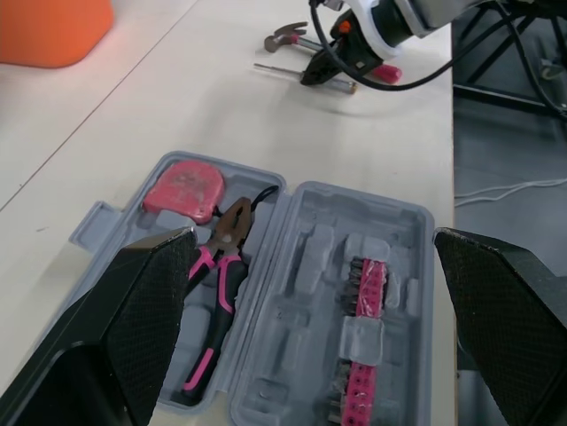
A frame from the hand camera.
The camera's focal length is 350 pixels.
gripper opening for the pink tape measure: 6.0 centimetres
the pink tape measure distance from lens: 30.1 centimetres
